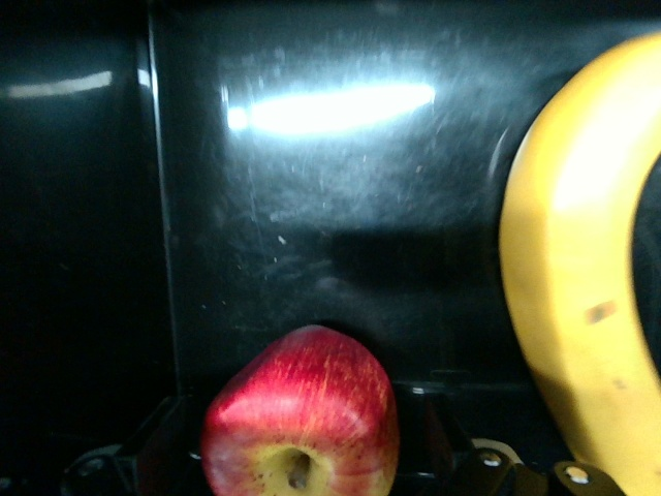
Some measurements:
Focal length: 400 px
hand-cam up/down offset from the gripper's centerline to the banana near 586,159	95 mm up
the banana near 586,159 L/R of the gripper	Right
